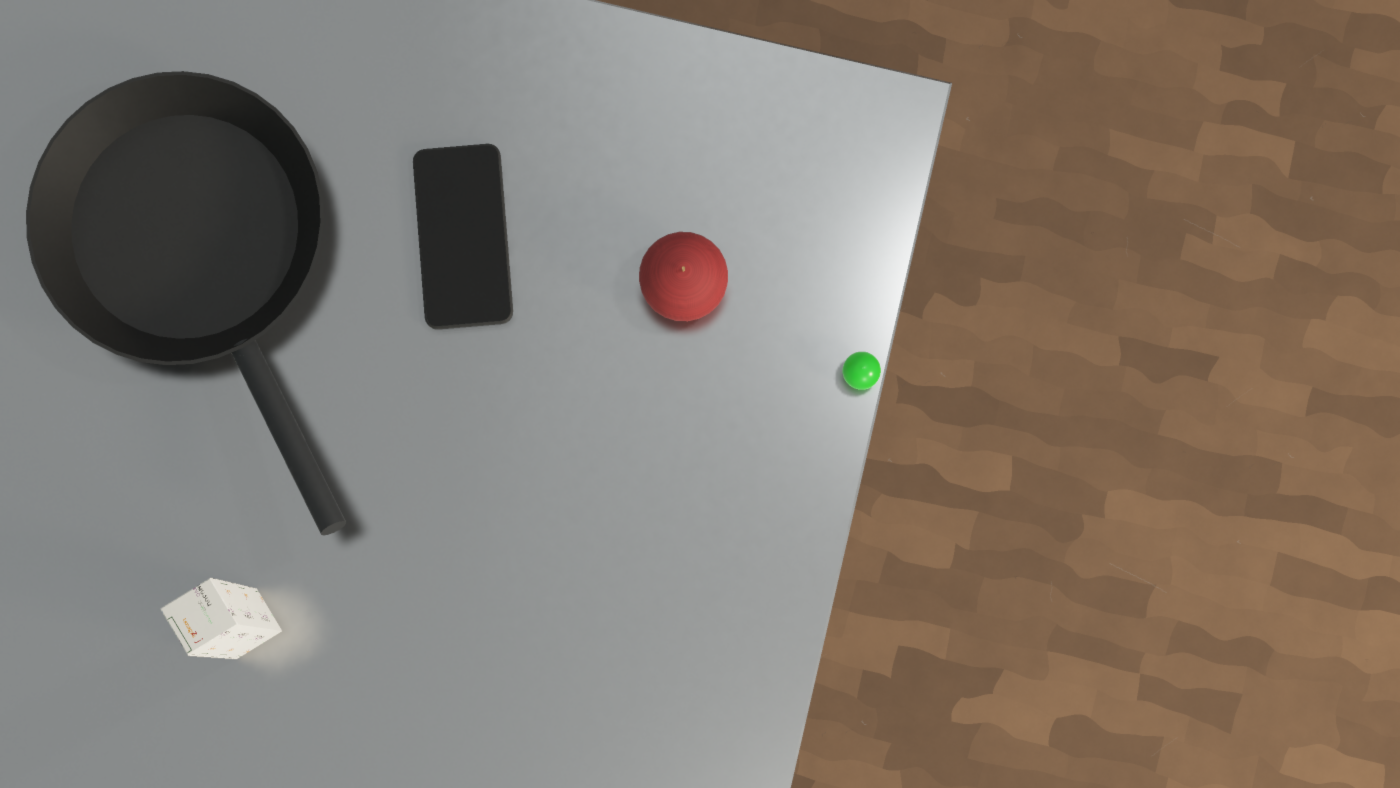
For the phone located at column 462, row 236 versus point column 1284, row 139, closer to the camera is the phone located at column 462, row 236.
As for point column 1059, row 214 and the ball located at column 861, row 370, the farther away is point column 1059, row 214.
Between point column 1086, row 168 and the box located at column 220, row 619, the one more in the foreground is the box located at column 220, row 619.
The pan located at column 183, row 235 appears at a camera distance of 7 ft.
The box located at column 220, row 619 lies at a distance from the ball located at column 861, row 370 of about 2 ft.
